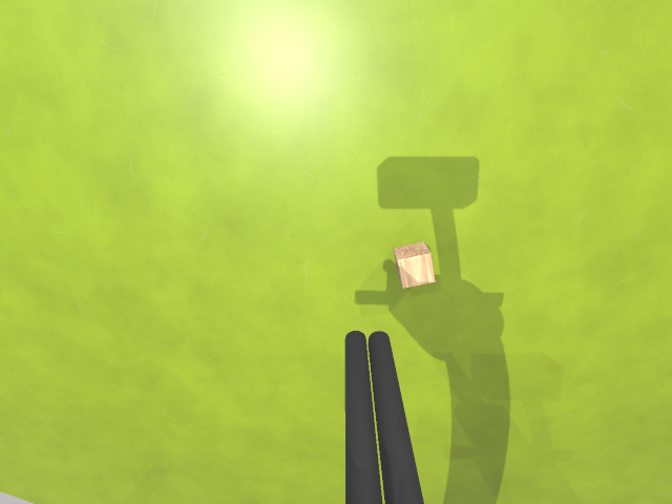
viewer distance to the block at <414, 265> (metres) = 0.244
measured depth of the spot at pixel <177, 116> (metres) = 0.232
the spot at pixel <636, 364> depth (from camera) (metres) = 0.306
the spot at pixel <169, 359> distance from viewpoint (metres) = 0.327
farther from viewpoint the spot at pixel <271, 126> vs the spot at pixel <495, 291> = spot at pixel <495, 291>
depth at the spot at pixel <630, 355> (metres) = 0.302
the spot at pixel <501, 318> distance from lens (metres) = 0.291
